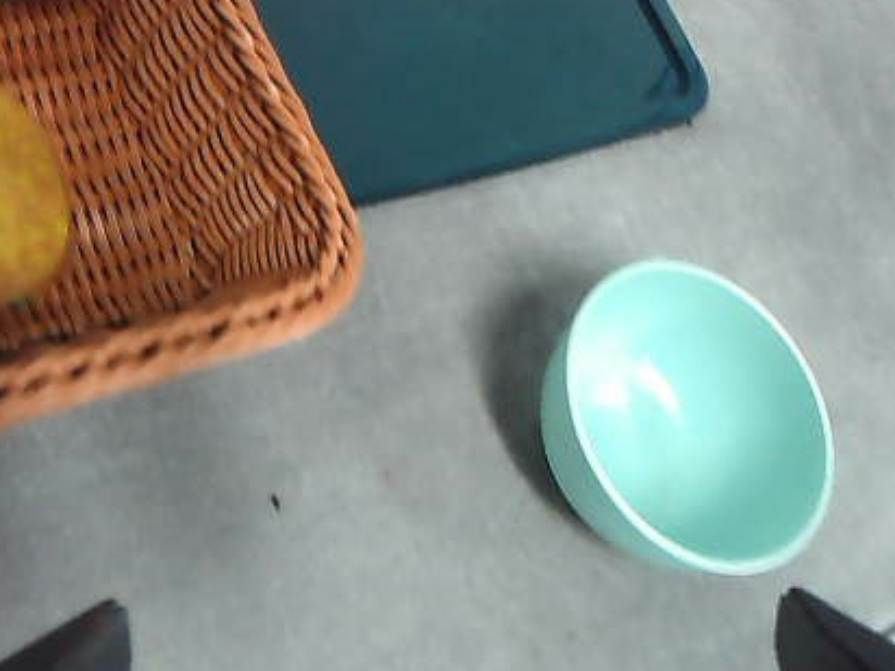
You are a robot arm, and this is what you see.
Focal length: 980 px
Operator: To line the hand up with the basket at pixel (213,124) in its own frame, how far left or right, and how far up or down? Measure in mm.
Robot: 83 left; 37 up
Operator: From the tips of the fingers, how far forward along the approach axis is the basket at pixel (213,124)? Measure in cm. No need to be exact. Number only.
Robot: 24
